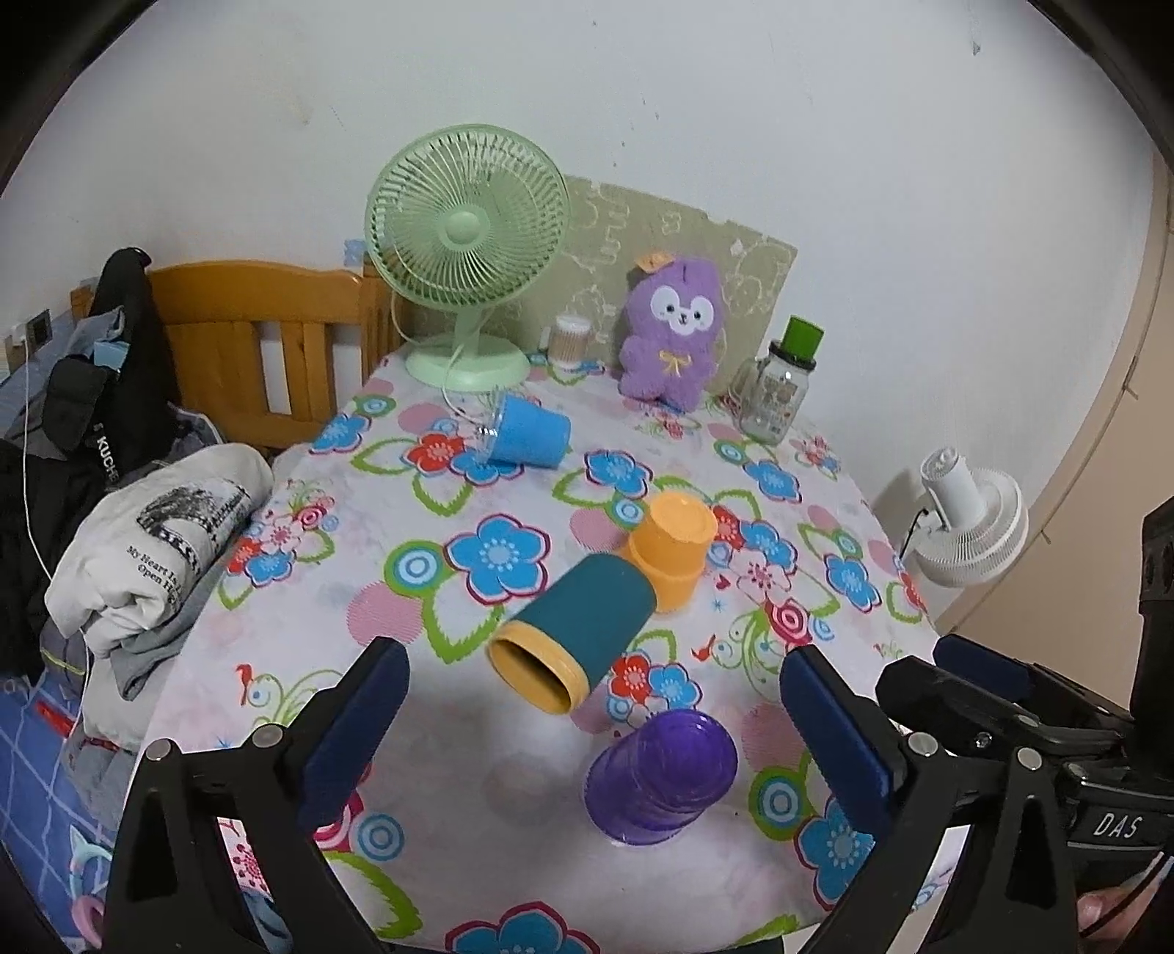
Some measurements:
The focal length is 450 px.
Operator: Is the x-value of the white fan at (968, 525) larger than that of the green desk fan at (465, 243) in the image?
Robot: yes
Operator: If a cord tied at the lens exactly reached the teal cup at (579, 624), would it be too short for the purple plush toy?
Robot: yes
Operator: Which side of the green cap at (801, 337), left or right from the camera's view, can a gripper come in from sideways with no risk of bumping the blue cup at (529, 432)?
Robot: right
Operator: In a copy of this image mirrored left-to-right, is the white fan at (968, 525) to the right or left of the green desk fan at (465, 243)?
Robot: left
